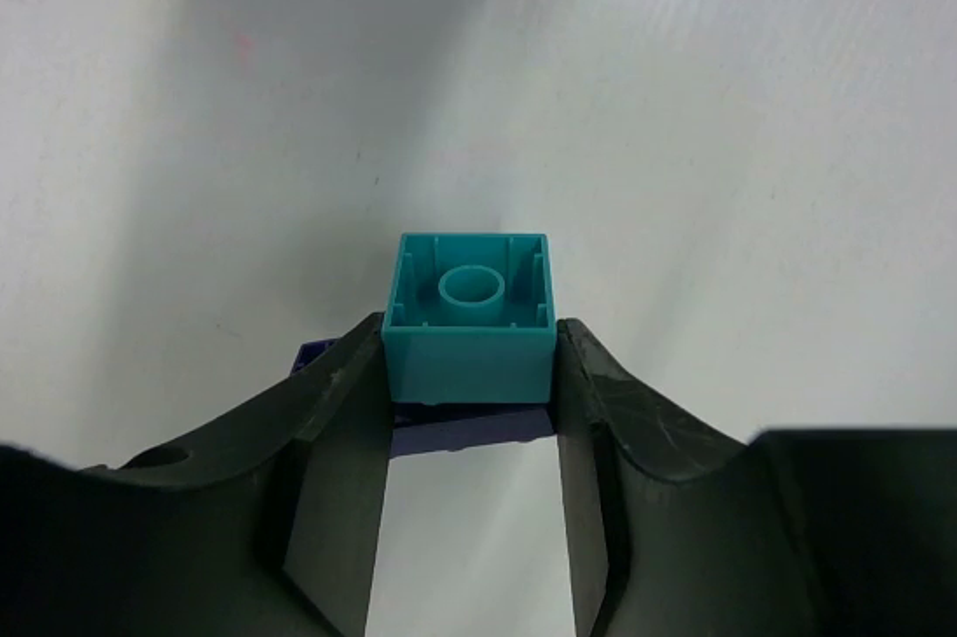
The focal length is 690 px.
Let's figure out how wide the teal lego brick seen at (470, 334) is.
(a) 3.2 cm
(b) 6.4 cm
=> a
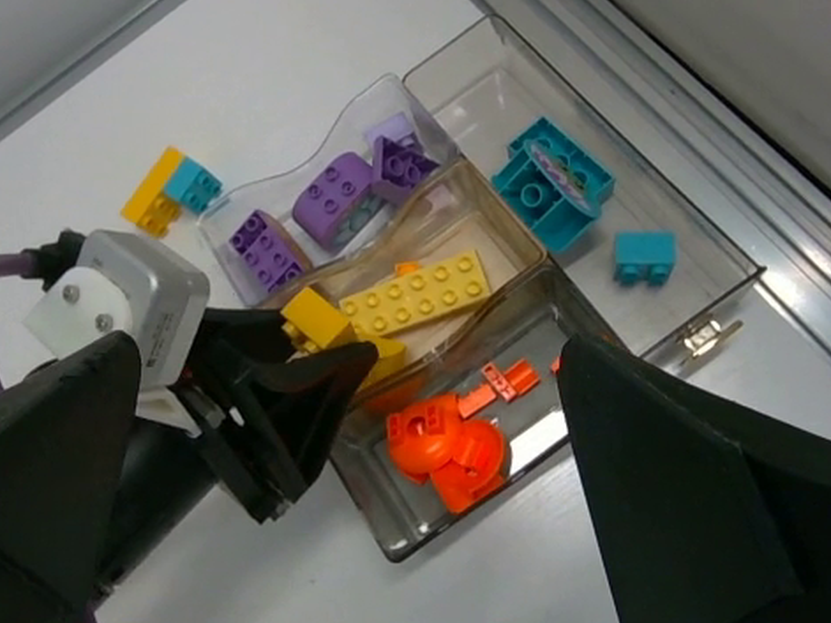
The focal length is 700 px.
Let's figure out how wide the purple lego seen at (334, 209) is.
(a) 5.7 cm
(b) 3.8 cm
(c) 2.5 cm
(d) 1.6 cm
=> a
